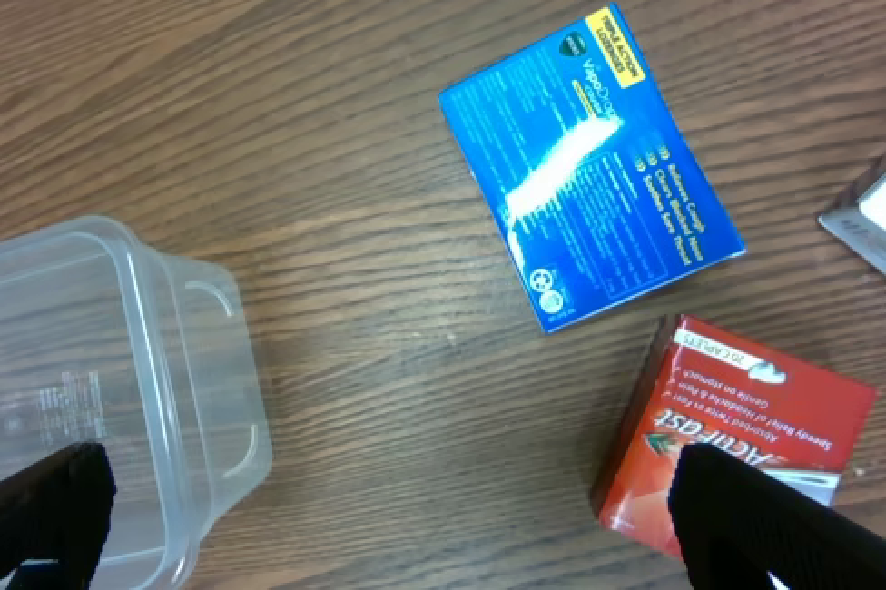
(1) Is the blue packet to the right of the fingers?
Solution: Yes.
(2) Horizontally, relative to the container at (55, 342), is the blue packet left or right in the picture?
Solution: right
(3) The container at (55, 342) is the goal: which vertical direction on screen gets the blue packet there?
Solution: down
